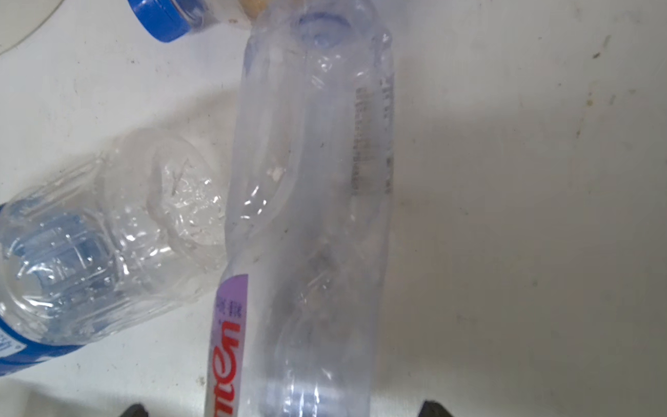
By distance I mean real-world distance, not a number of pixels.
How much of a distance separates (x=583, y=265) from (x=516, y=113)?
2.15 inches

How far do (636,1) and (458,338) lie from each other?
12.4cm

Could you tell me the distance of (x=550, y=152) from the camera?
135 millimetres

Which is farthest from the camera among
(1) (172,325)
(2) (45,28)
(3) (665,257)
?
(2) (45,28)

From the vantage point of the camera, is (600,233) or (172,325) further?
(172,325)

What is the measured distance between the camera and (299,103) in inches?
4.01

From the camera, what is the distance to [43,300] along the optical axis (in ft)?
0.34

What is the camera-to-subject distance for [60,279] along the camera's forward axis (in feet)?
0.34

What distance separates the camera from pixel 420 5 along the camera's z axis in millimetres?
147

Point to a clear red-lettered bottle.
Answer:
[306, 247]

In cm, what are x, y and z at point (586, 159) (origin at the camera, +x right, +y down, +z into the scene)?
(8.5, -1.5, 13.3)

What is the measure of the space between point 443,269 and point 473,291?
0.01m

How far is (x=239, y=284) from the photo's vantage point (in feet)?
0.32

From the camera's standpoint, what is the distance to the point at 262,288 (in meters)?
0.10

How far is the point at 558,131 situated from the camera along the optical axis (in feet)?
0.45

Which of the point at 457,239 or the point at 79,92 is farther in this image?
the point at 79,92

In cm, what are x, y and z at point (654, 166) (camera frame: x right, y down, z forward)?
(10.4, -1.2, 13.0)

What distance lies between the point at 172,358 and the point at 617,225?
0.18m
